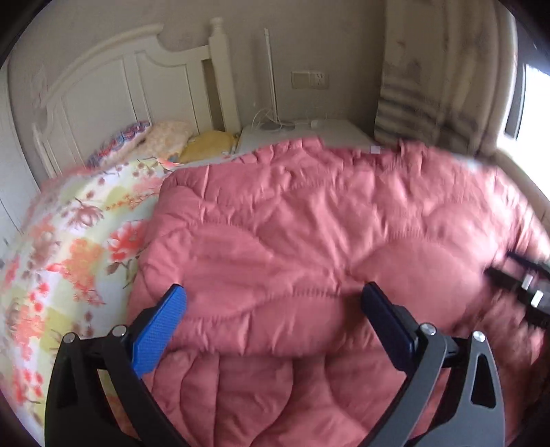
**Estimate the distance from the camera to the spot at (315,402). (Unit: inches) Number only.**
3

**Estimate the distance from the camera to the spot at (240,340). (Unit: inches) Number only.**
4

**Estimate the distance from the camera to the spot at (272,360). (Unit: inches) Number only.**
4

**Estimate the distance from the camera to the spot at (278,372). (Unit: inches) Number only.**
4

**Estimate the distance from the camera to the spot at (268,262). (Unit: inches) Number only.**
5

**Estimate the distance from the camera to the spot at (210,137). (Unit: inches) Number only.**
33

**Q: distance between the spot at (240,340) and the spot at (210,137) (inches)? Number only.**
36

